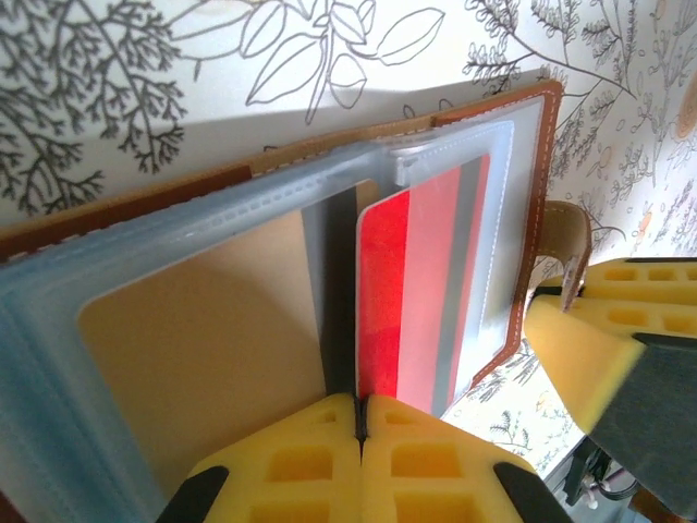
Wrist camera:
<question>Which is closest to the camera between the spot at pixel x=668, y=303 and the tan card located at x=207, y=338?</question>
<answer>the tan card located at x=207, y=338</answer>
<question>The red-striped card located at x=420, y=294 further away than the spot at pixel x=545, y=292? Yes or no?</question>
<answer>no</answer>
<question>How distant is the red-striped card located at x=420, y=294 from the tan card located at x=207, y=338 (centimetres)?</question>
<answer>4.5 cm</answer>
<question>Is the spot at pixel x=240, y=60 in excess of 4.1 cm from the lens? Yes or no?</question>
<answer>yes</answer>
<question>does the spot at pixel x=258, y=36 sit further than 3.3 cm away from the lens
Yes or no?</question>
<answer>yes</answer>
